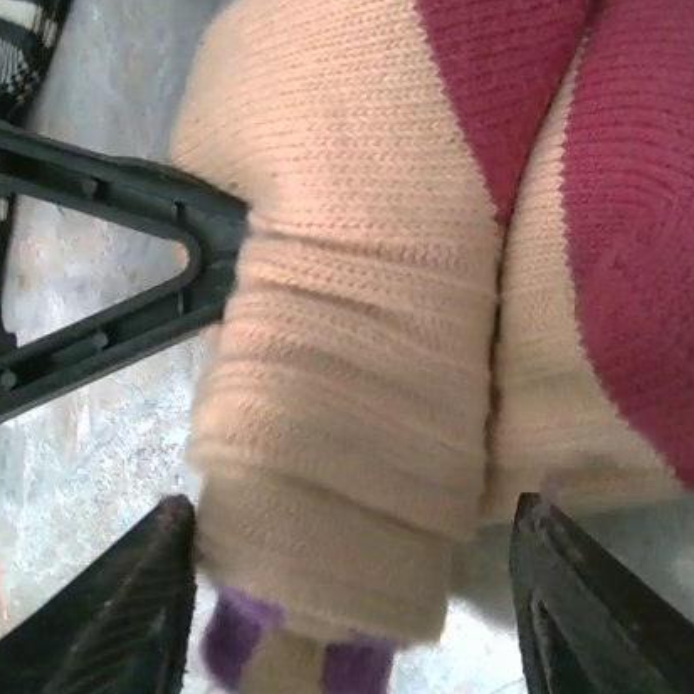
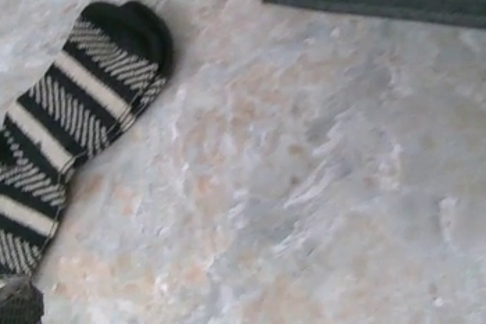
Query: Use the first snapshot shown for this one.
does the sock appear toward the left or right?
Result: Right.
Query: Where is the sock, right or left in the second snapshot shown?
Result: Left.
